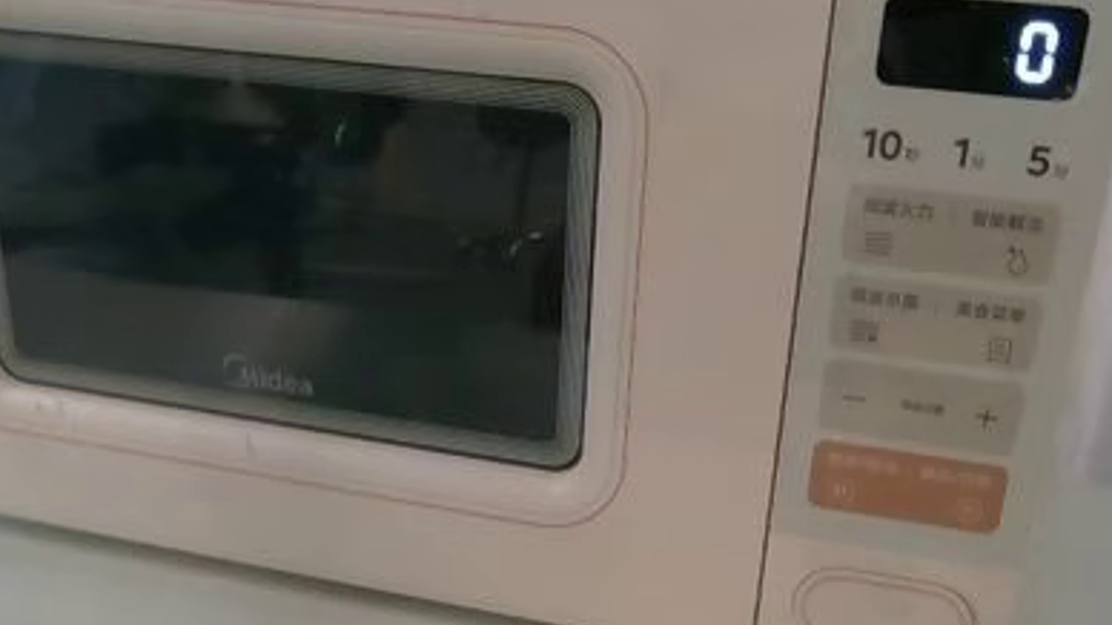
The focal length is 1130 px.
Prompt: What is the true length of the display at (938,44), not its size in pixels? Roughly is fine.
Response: It's about 5 centimetres long.

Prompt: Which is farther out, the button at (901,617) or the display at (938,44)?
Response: I'd go with the button.

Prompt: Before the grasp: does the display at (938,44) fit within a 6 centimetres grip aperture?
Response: yes

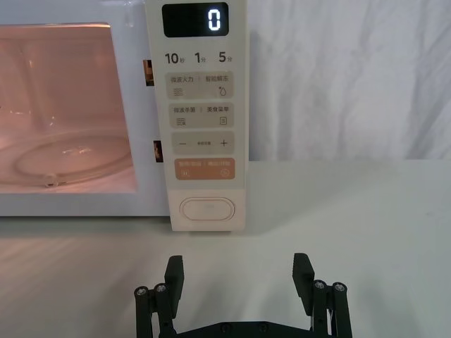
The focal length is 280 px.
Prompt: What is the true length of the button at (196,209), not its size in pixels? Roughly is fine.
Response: It's about 6 centimetres long.

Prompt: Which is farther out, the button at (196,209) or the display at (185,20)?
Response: I'd go with the button.

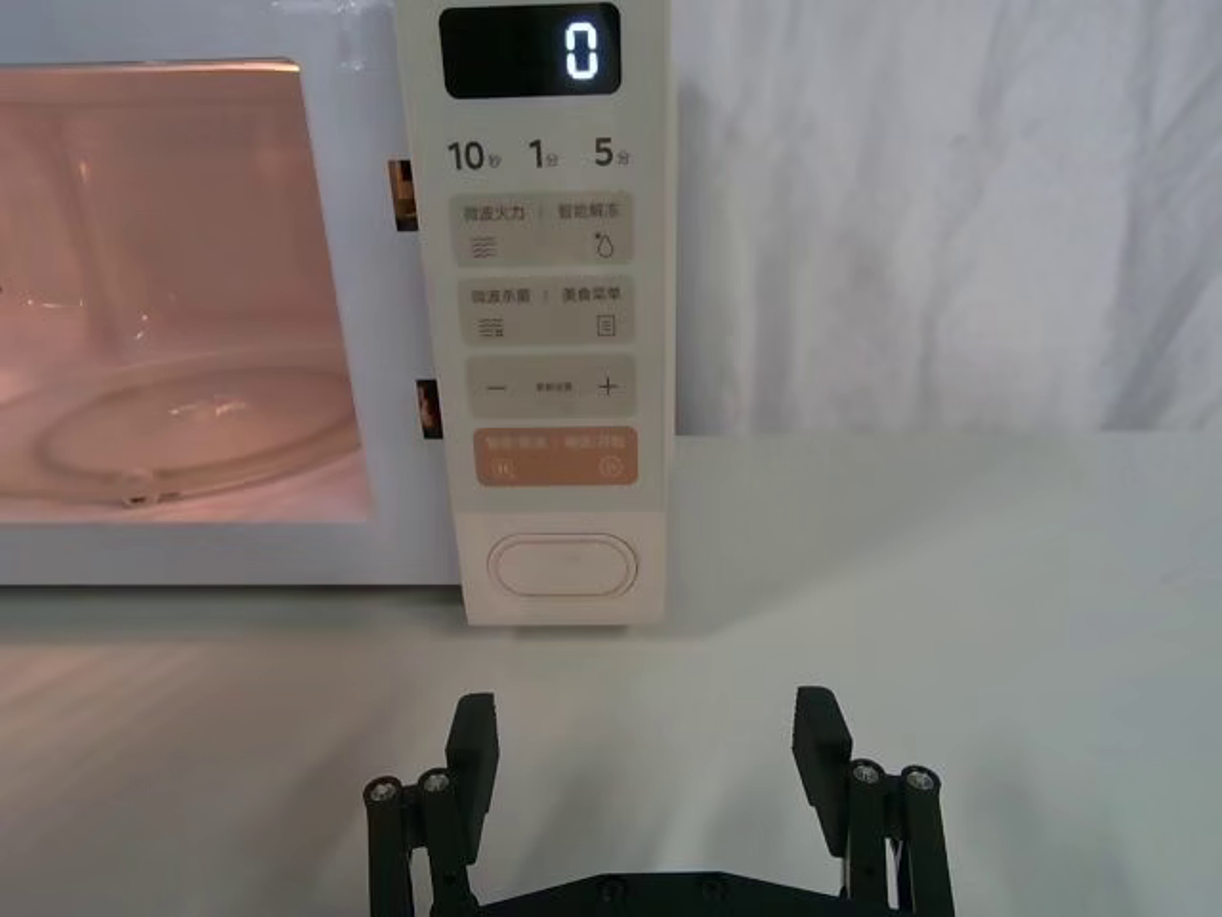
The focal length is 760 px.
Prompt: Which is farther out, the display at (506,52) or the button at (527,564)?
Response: I'd go with the button.

